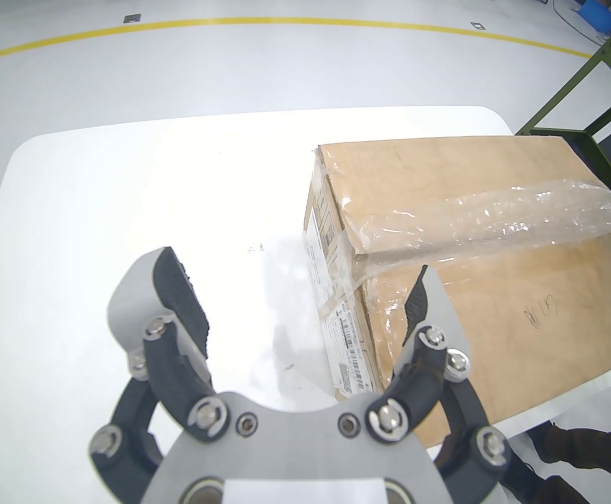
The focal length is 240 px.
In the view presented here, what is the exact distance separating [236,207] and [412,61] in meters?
2.037

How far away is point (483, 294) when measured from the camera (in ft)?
0.592

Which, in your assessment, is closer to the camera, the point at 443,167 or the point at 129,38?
the point at 443,167

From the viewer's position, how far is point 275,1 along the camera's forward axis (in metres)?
1.778

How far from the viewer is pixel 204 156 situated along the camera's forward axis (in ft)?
1.319

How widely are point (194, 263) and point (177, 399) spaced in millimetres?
298

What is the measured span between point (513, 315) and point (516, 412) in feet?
0.225

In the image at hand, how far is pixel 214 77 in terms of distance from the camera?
136.5 centimetres

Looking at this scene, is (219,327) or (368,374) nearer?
(368,374)

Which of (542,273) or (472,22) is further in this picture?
(472,22)

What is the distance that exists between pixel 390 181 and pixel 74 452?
0.447m

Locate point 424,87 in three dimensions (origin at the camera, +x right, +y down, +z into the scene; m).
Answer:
(0.799, -1.103, 1.575)

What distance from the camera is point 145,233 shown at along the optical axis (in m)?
0.342

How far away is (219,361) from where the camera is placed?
0.292 metres

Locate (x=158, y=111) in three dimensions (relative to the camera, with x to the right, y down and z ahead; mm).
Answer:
(-778, -746, 1220)

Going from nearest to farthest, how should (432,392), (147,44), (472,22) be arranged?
(432,392), (147,44), (472,22)

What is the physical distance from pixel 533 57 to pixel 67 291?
11.558ft

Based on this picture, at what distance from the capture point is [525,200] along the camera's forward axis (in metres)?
0.216

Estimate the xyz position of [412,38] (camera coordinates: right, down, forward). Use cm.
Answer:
(83.4, -166.2, 179.9)

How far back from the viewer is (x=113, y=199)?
1.165 feet

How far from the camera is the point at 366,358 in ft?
0.584

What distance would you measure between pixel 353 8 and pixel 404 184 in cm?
257.6

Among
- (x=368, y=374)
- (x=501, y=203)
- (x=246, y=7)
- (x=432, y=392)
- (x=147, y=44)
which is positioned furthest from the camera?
(x=246, y=7)
